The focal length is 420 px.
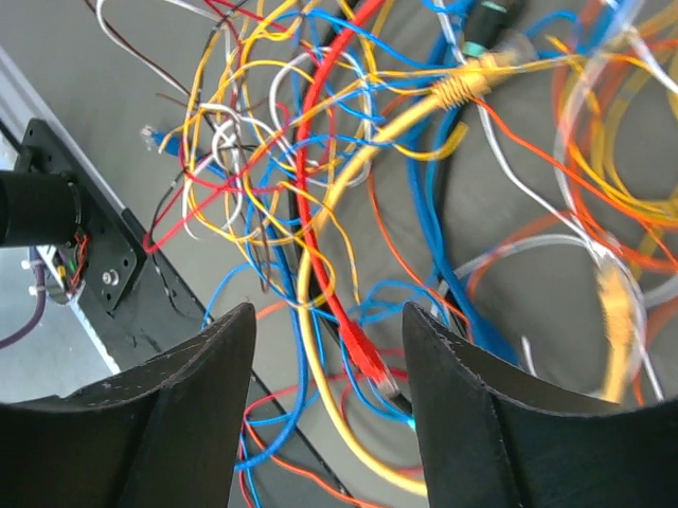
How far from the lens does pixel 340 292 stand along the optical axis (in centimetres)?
24.6

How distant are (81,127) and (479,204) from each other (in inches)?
13.86

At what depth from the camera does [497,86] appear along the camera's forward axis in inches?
7.59

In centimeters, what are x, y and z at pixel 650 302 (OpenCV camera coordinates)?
(13.0, 1.9, 17.1)

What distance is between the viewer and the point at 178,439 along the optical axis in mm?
75

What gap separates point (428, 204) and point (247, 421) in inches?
7.69

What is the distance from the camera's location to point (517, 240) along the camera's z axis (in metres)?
0.19

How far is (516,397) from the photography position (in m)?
0.07

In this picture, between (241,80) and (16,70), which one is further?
(16,70)

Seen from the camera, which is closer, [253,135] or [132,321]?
[253,135]

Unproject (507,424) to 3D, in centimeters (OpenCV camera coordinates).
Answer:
(2.5, 2.5, 6.0)

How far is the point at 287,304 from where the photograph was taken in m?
0.27

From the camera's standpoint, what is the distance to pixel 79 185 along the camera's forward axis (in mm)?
355

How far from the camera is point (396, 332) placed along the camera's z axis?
230mm

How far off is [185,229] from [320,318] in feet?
0.43

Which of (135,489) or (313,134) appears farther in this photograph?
(313,134)

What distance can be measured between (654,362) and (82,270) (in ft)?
1.36
